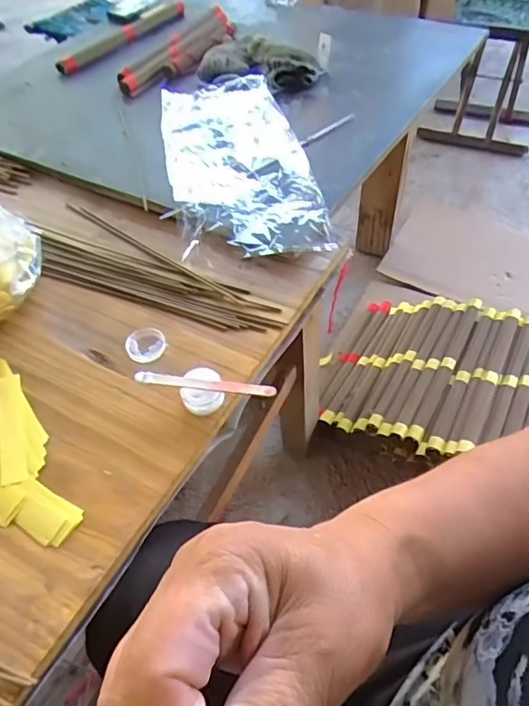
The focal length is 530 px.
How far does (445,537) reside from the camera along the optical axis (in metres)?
0.213

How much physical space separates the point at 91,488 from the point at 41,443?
65 millimetres

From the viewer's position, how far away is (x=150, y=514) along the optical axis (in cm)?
40.8

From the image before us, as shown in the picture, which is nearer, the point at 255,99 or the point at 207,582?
the point at 207,582

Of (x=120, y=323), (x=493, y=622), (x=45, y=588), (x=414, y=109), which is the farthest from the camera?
(x=414, y=109)

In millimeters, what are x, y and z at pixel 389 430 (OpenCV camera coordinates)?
(187, 116, 786)

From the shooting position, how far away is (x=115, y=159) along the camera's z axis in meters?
0.712

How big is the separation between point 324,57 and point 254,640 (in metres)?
0.915

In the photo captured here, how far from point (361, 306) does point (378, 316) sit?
5.2cm

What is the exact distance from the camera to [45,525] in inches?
15.81

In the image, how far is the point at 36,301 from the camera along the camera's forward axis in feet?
1.853

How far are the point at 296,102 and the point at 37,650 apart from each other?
0.759 meters

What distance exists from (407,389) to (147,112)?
58.8 centimetres

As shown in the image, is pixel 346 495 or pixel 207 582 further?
pixel 346 495

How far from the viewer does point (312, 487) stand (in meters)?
0.878

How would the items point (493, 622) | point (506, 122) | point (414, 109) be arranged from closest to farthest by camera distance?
point (493, 622) < point (414, 109) < point (506, 122)

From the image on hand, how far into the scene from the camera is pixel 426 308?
965 millimetres

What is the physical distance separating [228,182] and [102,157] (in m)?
0.211

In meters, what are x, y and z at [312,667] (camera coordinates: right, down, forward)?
(0.013, 0.085, 0.142)

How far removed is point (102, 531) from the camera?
40.0 centimetres

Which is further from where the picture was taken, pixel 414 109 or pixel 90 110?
pixel 414 109

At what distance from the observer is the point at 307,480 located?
2.917 ft

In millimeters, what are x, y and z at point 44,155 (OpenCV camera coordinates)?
(-308, -276, 738)
